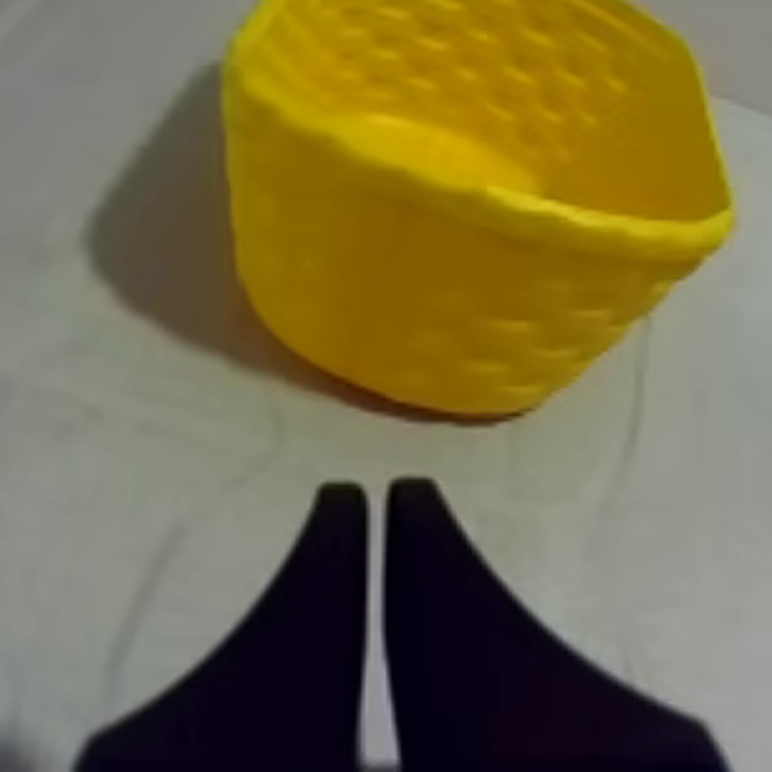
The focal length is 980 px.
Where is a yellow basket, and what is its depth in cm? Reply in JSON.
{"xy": [465, 203], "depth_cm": 30.0}
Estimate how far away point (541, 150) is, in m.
0.513
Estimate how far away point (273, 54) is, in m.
0.400
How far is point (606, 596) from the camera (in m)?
0.342
